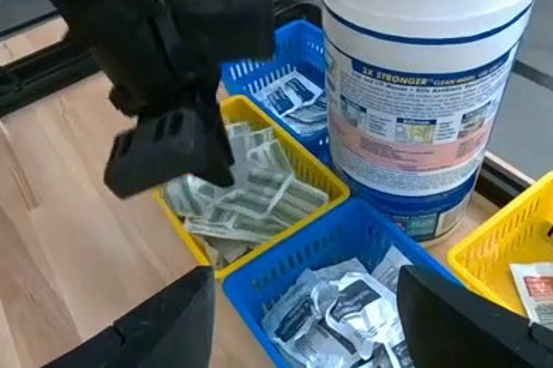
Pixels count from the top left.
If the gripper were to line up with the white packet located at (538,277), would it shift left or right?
Right.

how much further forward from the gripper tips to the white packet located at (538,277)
About 7.1 inches.

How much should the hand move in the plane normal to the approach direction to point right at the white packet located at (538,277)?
Right: 6.8 inches, down: 4.0 inches.

